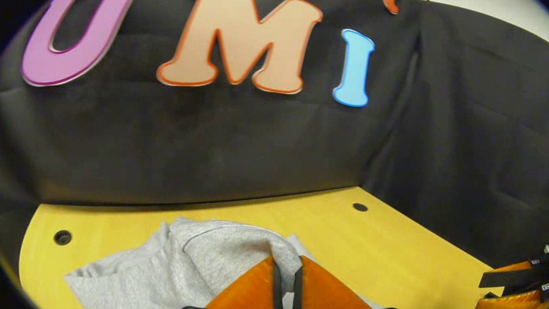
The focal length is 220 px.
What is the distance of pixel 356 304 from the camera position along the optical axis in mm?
69

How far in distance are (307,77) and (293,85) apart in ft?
0.140

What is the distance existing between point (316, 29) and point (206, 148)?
1.278ft

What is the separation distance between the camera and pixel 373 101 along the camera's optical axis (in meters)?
0.580

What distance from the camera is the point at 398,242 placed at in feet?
1.397

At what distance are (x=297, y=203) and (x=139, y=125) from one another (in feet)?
1.454

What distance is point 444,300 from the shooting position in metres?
0.217

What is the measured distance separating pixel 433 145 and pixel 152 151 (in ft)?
2.669

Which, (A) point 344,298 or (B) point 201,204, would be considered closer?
(A) point 344,298

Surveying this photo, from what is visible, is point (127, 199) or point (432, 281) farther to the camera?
point (127, 199)

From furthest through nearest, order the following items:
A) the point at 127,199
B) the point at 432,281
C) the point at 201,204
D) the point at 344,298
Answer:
the point at 201,204, the point at 127,199, the point at 432,281, the point at 344,298

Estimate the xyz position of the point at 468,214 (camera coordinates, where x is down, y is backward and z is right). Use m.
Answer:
(0.218, -0.474, 0.649)

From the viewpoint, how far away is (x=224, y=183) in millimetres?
486

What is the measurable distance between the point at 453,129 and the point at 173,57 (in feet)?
2.604

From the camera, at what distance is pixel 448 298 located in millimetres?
219

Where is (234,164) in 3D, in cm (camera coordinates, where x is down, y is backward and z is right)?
(2.5, -47.9, -9.1)

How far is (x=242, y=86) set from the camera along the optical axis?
1.340 ft

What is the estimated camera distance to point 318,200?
601 mm

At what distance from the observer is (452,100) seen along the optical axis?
51.0 cm

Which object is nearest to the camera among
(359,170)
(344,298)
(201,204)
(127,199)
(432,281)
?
(344,298)

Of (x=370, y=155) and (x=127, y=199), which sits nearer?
(x=127, y=199)

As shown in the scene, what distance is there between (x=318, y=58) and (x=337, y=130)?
225 mm

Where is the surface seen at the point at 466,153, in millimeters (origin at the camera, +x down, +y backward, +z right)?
(-21, -494, 625)
